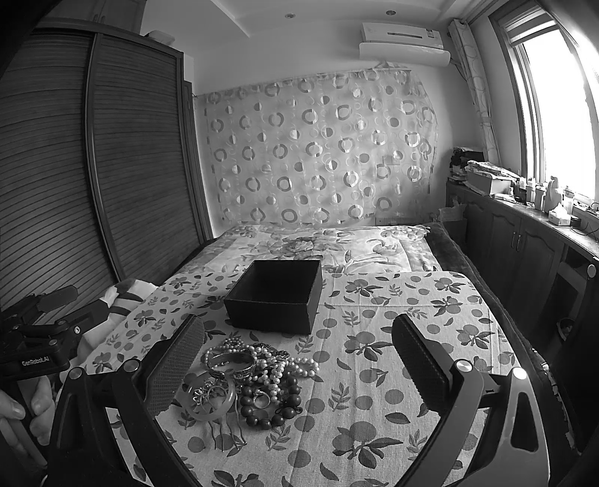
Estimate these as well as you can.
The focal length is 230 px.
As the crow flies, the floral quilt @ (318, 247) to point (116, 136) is 1.205 metres.
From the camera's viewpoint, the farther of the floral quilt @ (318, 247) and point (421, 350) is the floral quilt @ (318, 247).
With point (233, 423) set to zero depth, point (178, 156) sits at 0.991 metres.
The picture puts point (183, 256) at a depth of 1.274 metres.
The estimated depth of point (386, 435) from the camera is 0.160 metres.
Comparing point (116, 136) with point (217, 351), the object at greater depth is point (116, 136).
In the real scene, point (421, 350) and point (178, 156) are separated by 1.493 metres, point to point.
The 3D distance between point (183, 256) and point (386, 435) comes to 1.370 metres.
